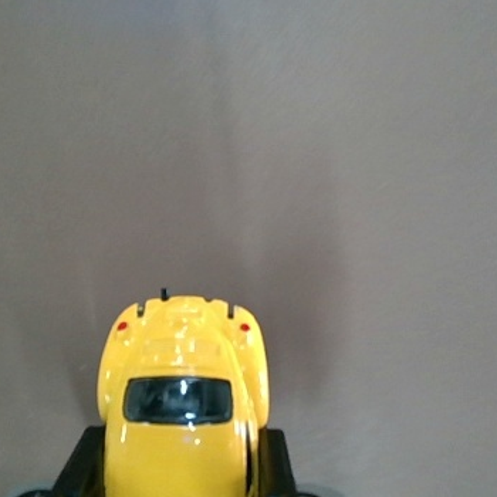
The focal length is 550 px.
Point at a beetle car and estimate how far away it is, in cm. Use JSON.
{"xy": [183, 403], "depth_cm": 13.2}
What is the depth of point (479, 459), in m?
0.178
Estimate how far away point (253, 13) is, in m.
0.163
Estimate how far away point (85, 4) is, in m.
0.162
